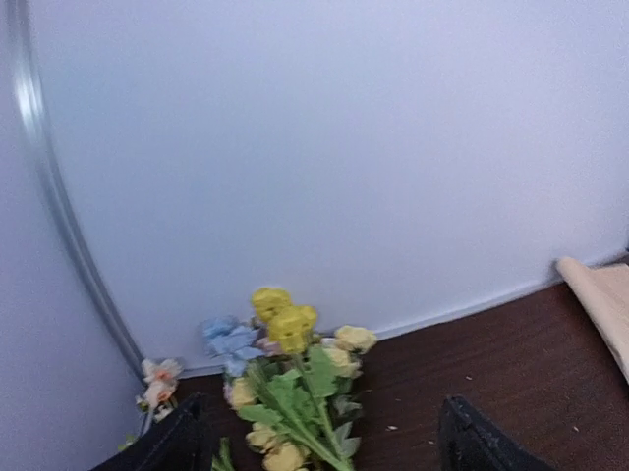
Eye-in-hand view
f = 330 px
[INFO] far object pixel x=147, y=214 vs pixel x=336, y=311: pixel x=336, y=311
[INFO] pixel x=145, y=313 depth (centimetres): 50.2
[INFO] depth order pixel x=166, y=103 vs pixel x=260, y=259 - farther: pixel x=260, y=259
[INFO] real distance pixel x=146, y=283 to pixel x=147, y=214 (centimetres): 11.7
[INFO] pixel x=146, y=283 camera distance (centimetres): 48.1
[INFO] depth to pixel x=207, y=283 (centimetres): 49.7
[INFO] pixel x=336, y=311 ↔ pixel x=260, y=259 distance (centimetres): 15.7
